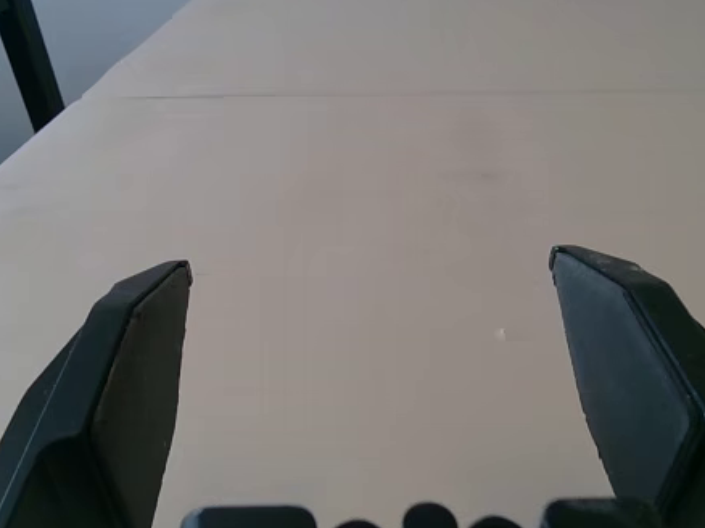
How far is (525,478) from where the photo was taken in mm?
184

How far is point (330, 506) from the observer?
0.584 feet

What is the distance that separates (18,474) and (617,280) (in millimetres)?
88

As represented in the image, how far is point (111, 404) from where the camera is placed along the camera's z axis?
8.5 centimetres

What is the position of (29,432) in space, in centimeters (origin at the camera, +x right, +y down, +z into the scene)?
(-4.0, 2.1, 7.8)

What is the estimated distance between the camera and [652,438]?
8.8 cm

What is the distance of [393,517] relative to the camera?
0.17 meters

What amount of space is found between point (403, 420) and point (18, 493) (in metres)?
0.14

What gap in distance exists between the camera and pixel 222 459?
19.3cm

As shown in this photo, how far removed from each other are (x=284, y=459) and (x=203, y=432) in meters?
0.03

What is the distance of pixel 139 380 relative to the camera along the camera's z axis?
96mm

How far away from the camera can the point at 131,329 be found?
0.314ft

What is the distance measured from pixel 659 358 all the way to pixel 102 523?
3.11 inches

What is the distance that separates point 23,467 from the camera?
74mm

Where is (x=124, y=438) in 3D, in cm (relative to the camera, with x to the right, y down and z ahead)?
(-3.2, 2.5, 8.9)

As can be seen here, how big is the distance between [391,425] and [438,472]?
0.02 metres

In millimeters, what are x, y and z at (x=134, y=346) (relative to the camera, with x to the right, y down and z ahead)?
(-33, 13, 96)
